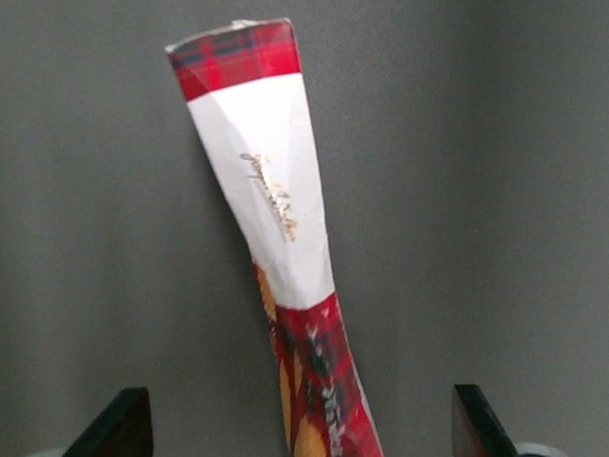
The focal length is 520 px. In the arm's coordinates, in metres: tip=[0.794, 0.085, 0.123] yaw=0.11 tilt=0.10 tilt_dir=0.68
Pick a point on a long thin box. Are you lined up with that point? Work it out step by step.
Long thin box: at (272, 193)
Spot straight below the gripper: (297, 376)
Offset right in the image ~ -0.007 m
Offset up in the image ~ 0.062 m
Image right, in the arm's axes = (cos(yaw), sin(yaw)) = (cos(0.11), sin(0.11)) = (0.994, 0.110)
Image up, in the arm's axes = (-sin(yaw), cos(yaw)) = (-0.110, 0.994)
Move = offset right * image right + offset up * image up = -0.007 * (0.994, 0.110) + 0.062 * (-0.110, 0.994) = (-0.014, 0.061) m
New position = tip + move = (0.794, 0.085) + (-0.014, 0.061) = (0.780, 0.146) m
Length of the move = sqrt((-0.014)**2 + 0.061**2) = 0.063 m
Lined up (within 0.02 m)? 0.063 >= 0.02, so no
